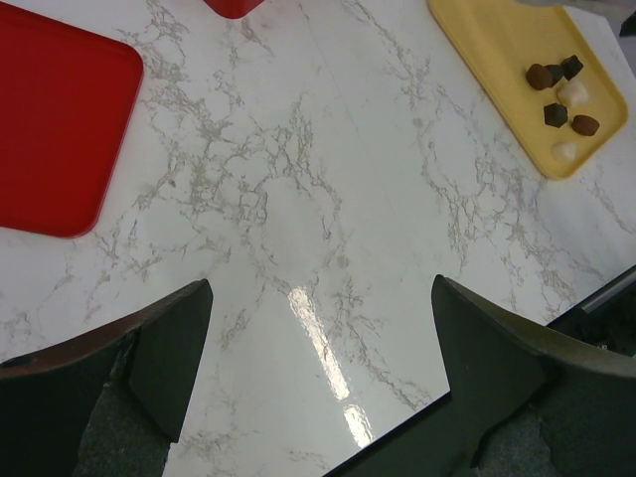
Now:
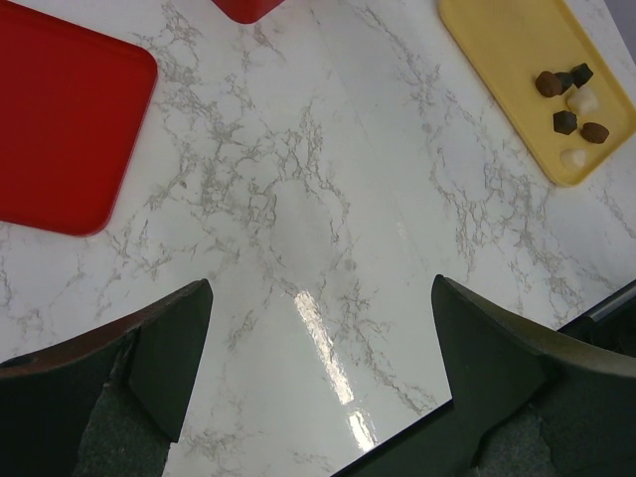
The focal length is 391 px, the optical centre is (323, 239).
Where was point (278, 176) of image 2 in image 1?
[269, 173]
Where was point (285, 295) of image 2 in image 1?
[278, 293]
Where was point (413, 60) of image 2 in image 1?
[403, 54]
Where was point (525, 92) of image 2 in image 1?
[515, 85]
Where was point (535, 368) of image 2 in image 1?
on the gripper
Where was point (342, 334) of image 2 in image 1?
[335, 331]
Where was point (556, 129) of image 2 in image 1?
[546, 122]
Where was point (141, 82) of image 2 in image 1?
[127, 80]
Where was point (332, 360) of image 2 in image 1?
[326, 357]
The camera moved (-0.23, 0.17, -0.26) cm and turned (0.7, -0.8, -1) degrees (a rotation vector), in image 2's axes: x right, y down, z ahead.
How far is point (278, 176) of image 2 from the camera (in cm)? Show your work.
Match in image 1: (269, 173)
Lens distortion: small
Without the rotation = (269, 173) rotated by (-0.7, 0.8, 1) degrees = (276, 177)
Disparity in x = 276 - 278 = -2 px, too small to triangulate
Depth by eye ≈ 38.9 cm
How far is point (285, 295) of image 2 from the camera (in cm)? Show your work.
Match in image 1: (278, 293)
Lens distortion: small
Without the rotation = (278, 293) rotated by (-0.7, 0.8, 1) degrees = (282, 297)
Disparity in x = 282 - 285 = -3 px, too small to triangulate
Depth by eye ≈ 36.7 cm
